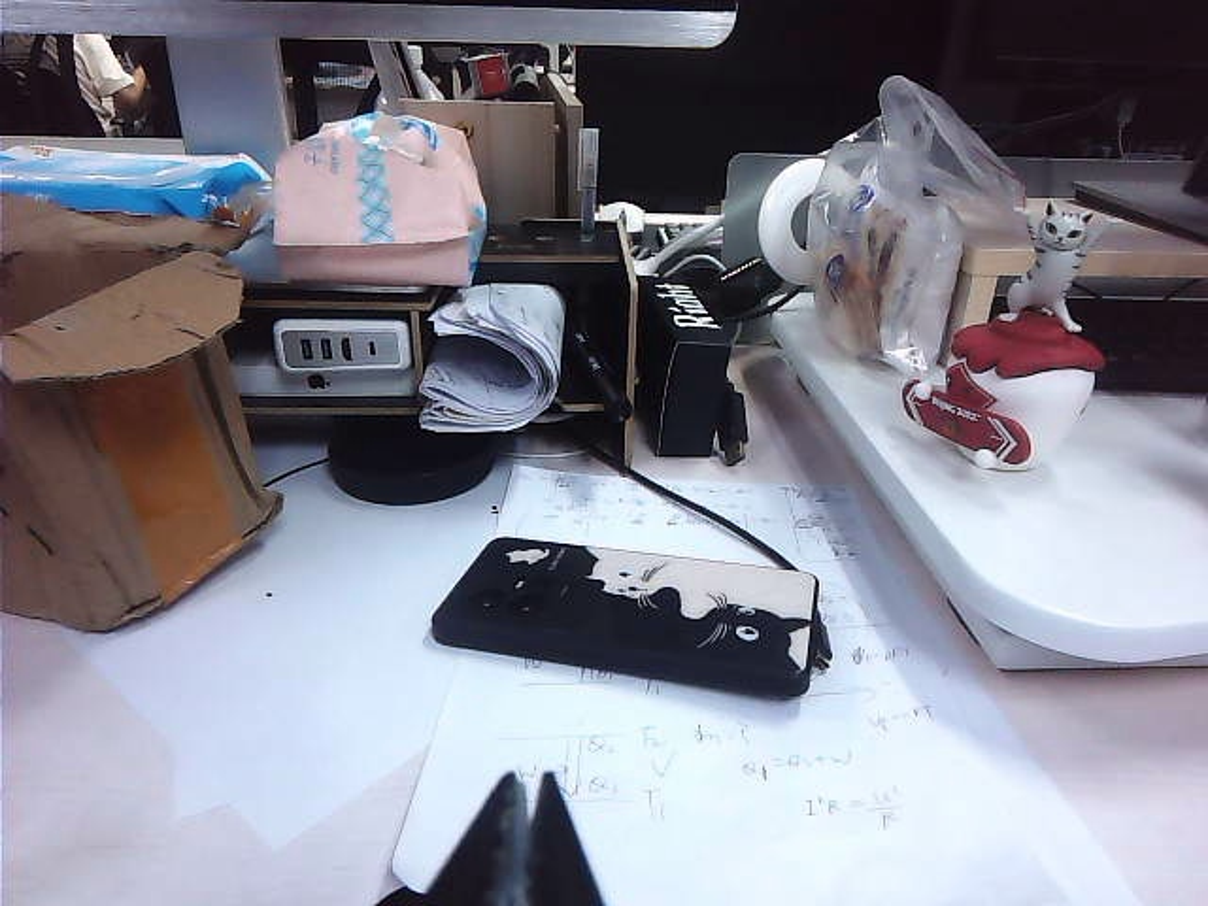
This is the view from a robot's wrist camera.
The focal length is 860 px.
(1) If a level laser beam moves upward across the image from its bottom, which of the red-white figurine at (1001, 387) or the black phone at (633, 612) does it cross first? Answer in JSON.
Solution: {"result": "the black phone"}
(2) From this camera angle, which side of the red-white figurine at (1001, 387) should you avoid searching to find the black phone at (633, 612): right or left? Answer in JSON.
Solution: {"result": "right"}
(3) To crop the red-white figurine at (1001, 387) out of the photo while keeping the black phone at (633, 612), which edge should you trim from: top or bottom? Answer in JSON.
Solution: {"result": "top"}
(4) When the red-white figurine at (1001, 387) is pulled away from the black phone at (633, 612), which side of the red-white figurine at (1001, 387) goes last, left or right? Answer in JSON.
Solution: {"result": "left"}
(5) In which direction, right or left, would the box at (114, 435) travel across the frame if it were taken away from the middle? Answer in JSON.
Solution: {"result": "left"}
